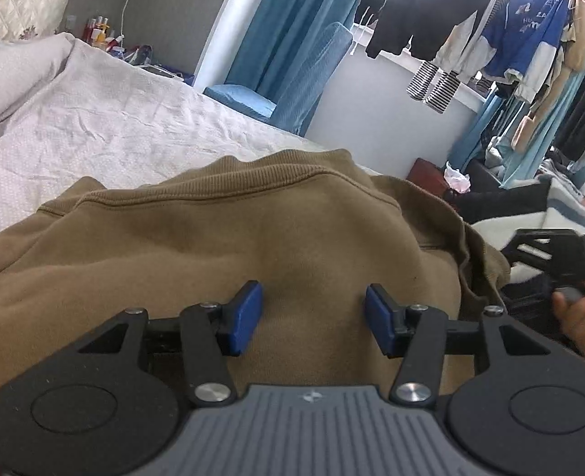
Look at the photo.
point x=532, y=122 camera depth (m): 1.313
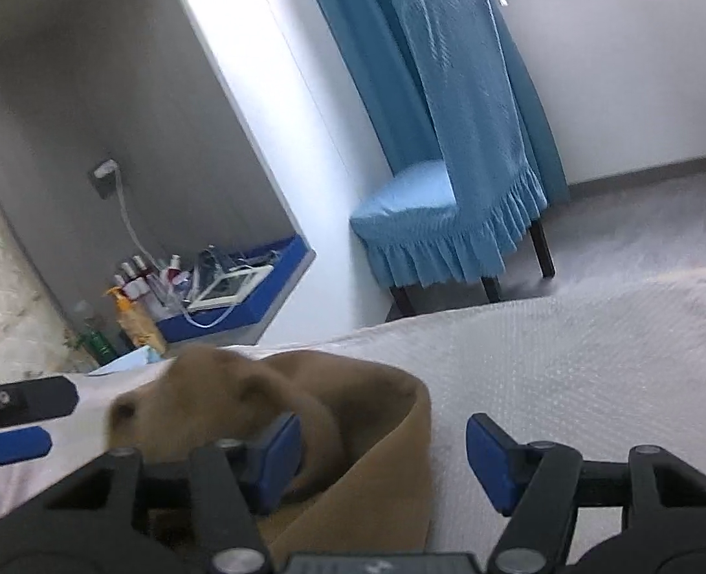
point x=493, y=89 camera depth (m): 1.263
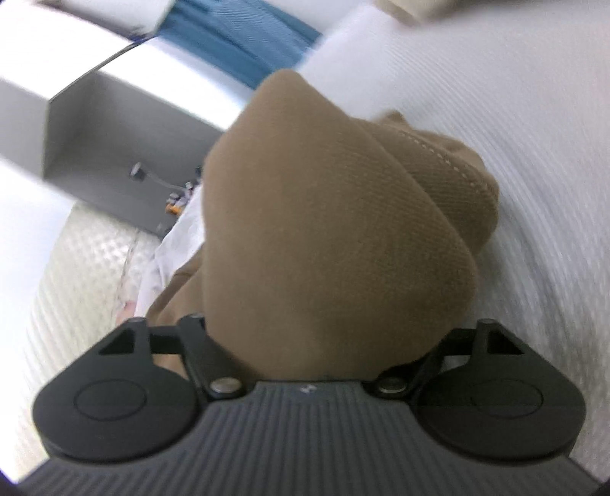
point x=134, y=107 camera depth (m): 1.114
